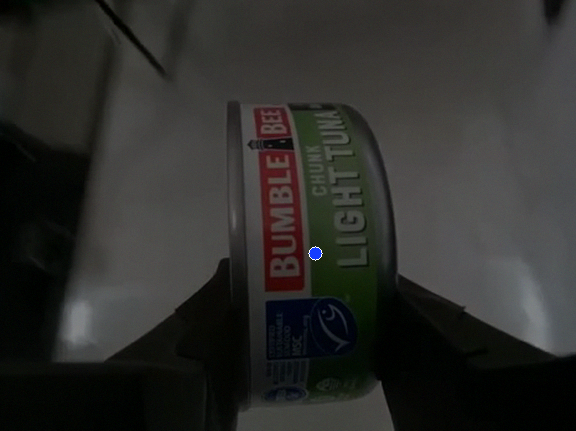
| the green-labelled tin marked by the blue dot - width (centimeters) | 3.3 |
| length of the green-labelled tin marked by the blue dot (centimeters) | 7.0 |
